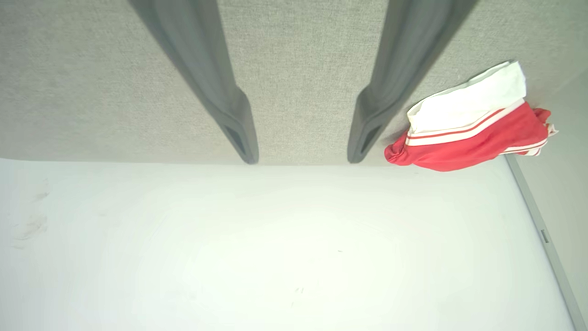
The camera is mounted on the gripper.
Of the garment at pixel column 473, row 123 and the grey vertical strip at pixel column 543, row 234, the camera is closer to the garment.
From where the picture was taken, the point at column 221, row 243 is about 58.7 centimetres away.
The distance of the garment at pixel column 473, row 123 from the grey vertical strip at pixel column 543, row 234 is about 61.9 centimetres.
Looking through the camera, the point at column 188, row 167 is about 68.3 centimetres away.
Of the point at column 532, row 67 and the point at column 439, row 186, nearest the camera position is the point at column 532, row 67.
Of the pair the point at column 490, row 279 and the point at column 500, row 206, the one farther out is the point at column 500, row 206.
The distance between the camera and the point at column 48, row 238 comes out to 57.1 centimetres.
